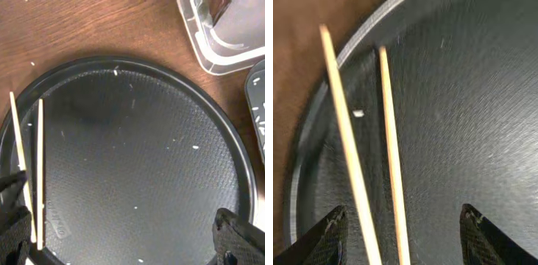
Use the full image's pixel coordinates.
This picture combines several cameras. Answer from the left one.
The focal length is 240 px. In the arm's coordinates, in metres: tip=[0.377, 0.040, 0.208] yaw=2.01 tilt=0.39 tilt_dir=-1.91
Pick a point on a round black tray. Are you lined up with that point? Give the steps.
Round black tray: at (144, 147)
Going straight down, the gripper lands at: (170, 134)
Offset right in the image ~ -0.031 m
Offset up in the image ~ -0.020 m
Image right, in the arm's axes = (cos(yaw), sin(yaw)) = (cos(2.01), sin(2.01)) = (-0.425, 0.905)
Image up, in the arm's axes = (-sin(yaw), cos(yaw)) = (-0.905, -0.425)
Move = offset right * image right + offset up * image up = -0.031 * (-0.425, 0.905) + (-0.020) * (-0.905, -0.425) = (0.031, -0.020) m
Target = tip + move = (0.377, 0.040) + (0.031, -0.020) = (0.408, 0.020) m
Distance to move = sqrt(0.031**2 + (-0.020)**2) = 0.037 m
Lined up (within 0.02 m)? 0.037 >= 0.02, so no
